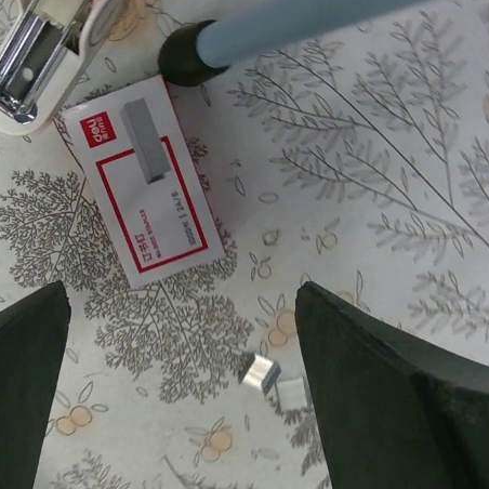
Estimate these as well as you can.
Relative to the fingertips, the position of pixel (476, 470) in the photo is lower.
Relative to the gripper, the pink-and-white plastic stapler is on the left.
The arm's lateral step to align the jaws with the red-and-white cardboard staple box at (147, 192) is 0.5 inches left.
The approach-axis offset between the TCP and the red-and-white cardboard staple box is 1.4 inches.
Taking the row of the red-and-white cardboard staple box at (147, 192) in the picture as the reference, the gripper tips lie below it.
